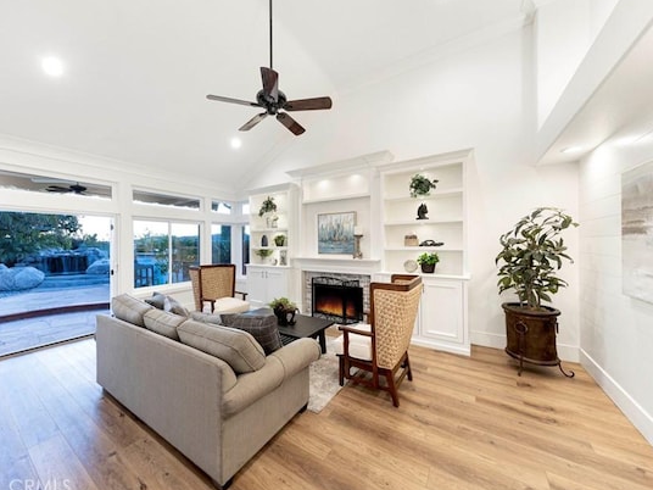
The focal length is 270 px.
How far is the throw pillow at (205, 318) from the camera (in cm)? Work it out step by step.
Edges: (189, 315), (221, 320)
Real size ~ 28.8 cm
Apparent size = sqrt((221 - 189)**2 + (320 - 315)**2) = 32 px
Distance from the camera = focal length * real size / apparent size = 270 * 28.8 / 32 = 243.0 cm
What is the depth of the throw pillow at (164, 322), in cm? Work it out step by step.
Edges: (143, 315), (177, 328)
Real size ~ 29.2 cm
Apparent size = sqrt((177 - 143)**2 + (328 - 315)**2) = 36 px
Distance from the camera = focal length * real size / apparent size = 270 * 29.2 / 36 = 219.0 cm
